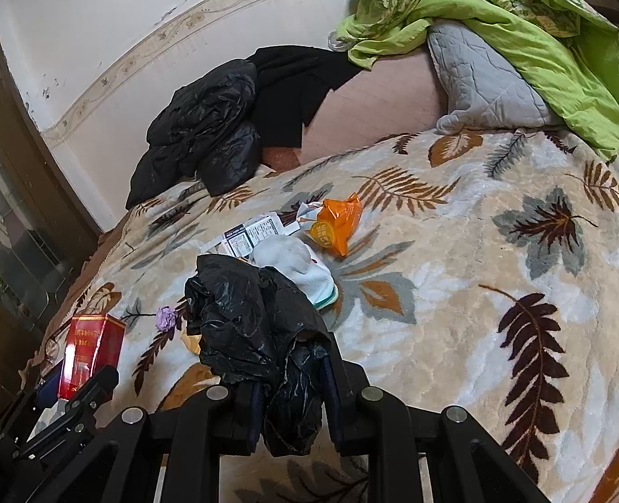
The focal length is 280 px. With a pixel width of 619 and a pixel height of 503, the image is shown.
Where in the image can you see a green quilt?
[501,19]

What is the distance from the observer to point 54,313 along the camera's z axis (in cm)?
68.7

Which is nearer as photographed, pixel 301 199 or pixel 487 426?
pixel 487 426

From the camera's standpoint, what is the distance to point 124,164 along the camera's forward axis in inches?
36.44

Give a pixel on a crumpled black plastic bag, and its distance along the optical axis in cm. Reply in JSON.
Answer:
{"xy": [250, 321], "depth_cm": 10.1}

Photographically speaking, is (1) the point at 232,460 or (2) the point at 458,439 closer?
(2) the point at 458,439

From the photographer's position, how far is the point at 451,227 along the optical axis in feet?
0.94

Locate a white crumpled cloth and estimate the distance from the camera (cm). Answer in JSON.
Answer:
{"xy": [296, 266], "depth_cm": 23.8}

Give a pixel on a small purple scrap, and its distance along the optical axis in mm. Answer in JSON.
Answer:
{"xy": [168, 317], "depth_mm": 307}

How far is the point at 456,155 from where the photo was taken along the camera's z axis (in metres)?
0.41

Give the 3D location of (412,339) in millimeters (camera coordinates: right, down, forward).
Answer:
(82, 68, 203)

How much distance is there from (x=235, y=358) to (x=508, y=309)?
21.1 cm

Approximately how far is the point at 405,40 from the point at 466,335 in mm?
657

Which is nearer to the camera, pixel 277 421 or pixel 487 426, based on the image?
pixel 277 421

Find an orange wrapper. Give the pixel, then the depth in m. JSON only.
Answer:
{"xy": [337, 223], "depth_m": 0.293}

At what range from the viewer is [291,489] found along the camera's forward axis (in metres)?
0.13

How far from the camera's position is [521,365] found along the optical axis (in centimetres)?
14.5

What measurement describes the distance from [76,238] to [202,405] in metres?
1.26

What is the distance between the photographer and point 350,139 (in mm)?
612

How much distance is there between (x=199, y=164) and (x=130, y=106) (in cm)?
53.6

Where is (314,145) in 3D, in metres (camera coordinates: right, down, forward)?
(0.014, -0.248, 0.626)

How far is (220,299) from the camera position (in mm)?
106
